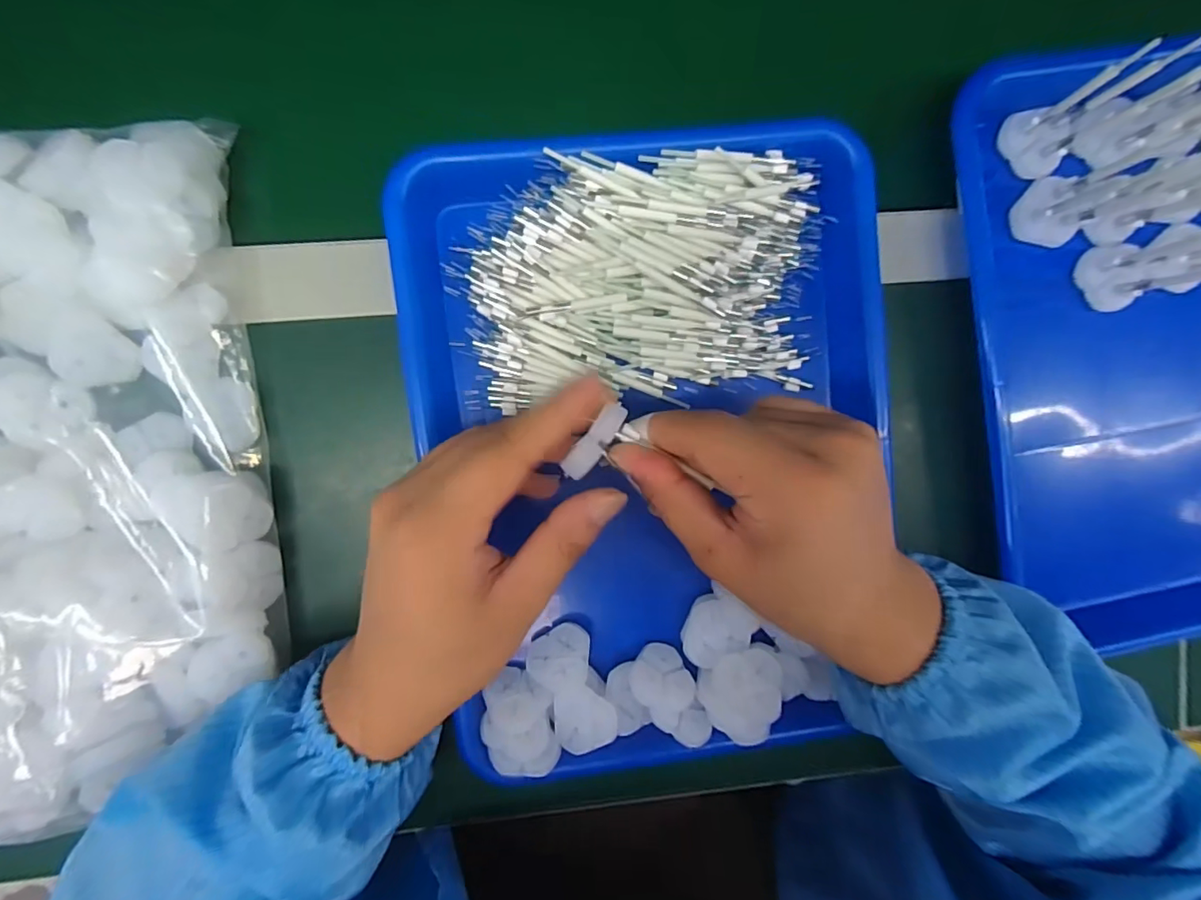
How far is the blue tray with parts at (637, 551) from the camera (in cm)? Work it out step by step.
Opposite edges: (633, 135), (633, 766)
True size ≈ 34.0 cm
Size in pixels = 766 - 135 = 631 px
Focal length ≈ 530 px
Depth = focal length * true size / size in pixels = 530 * 34.0 / 631 = 28.6 cm
